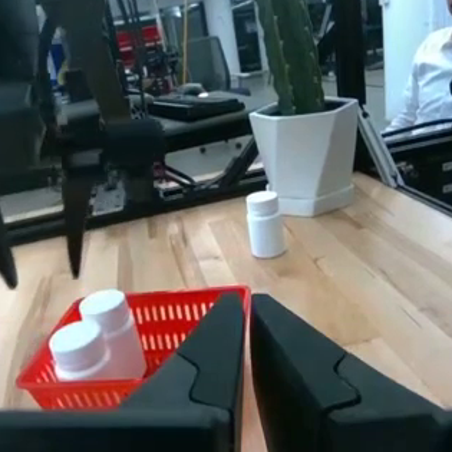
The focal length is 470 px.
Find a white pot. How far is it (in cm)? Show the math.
Pixel: (306, 142)
Edges: (304, 115), (315, 216)
Apparent size = sqrt((315 - 304)^2 + (216 - 115)^2) = 102 px
Actual size: about 13.2 cm
Depth = focal length * actual size / apparent size = 470 * 13.2 / 102 = 60.8 cm
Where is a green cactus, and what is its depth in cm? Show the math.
Pixel: (280, 5)
Edges: (266, 45), (312, 35)
Apparent size = sqrt((312 - 266)^2 + (45 - 35)^2) = 47 px
Actual size: about 5.9 cm
Depth = focal length * actual size / apparent size = 470 * 5.9 / 47 = 59.0 cm
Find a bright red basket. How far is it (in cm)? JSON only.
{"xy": [168, 312], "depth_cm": 38.7}
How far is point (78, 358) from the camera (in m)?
0.30
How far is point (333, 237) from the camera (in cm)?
54.9
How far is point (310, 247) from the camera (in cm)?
53.6
